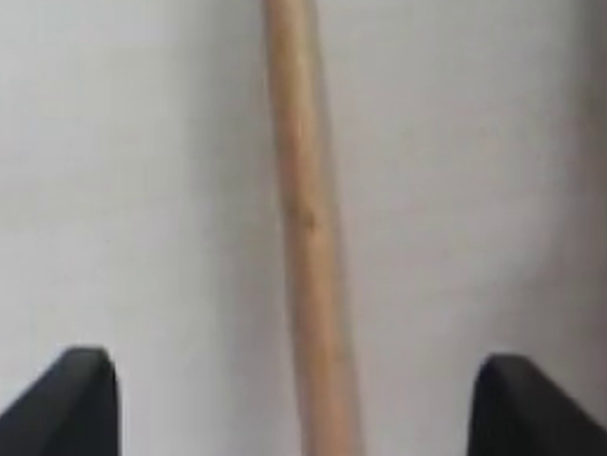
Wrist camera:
What's the depth of the surface at x=363, y=304 in this frame (cm)?
Answer:
roughly 16.5 cm
What distance separates the surface at x=514, y=276 from the camera (cm)?
Answer:
roughly 16.4 cm
Estimate how far the surface at x=34, y=52 lies from the surface at x=154, y=106 in the physical scene. (Unit: cm)
Answer:
roughly 1.8 cm
Does the surface at x=495, y=215 sit beyond the 22 cm mark from the camera?
Answer:
no
Find the depth of the surface at x=154, y=106. (Unit: cm)
Answer:
roughly 15.7 cm
What is the distance between the camera and the surface at x=271, y=447 (cm)?
Answer:
roughly 17.1 cm
what is distance of the surface at x=257, y=236 to the camera
(Unit: cm)
Answer:
roughly 16.2 cm
Please tell me the depth of the surface at x=34, y=52 as seen from the camera. (Unit: cm)
Answer:
roughly 15.4 cm
